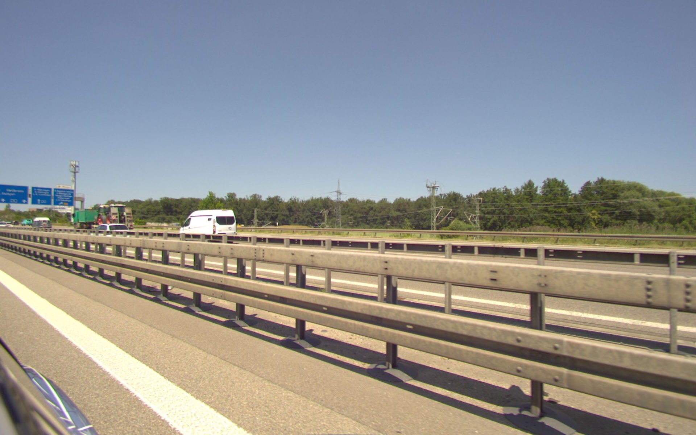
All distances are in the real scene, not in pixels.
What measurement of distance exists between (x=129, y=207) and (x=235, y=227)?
3218cm

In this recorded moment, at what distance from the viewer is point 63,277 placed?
10075 mm

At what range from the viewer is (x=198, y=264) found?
1388 centimetres

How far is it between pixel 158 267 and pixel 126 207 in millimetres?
40112

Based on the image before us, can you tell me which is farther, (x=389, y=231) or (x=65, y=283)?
(x=389, y=231)

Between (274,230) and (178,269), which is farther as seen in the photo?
(274,230)

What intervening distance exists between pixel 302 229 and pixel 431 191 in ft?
87.5

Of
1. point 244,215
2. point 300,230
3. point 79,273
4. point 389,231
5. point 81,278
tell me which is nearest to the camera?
point 81,278

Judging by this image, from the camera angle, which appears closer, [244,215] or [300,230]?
[244,215]

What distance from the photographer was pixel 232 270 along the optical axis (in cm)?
1208

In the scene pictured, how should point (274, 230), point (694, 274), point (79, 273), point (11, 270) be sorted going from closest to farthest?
point (694, 274)
point (79, 273)
point (11, 270)
point (274, 230)

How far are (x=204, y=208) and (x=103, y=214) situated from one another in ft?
49.9

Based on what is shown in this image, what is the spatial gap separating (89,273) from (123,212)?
132 feet

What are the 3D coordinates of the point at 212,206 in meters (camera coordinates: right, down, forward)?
(-22.21, -1.63, 61.62)

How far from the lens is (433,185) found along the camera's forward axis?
57.3 m

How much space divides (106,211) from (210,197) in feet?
54.7

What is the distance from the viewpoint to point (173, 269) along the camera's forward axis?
12.4m

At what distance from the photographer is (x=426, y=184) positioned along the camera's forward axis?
58.0 metres

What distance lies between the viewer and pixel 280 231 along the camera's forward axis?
41.5 meters

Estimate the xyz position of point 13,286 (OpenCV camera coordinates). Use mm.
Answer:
(-7865, 1636, 8651)

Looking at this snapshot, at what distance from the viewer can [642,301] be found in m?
2.15

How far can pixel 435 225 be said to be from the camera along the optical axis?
2253 inches

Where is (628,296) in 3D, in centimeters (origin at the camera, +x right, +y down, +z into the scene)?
(173, 47, 220)
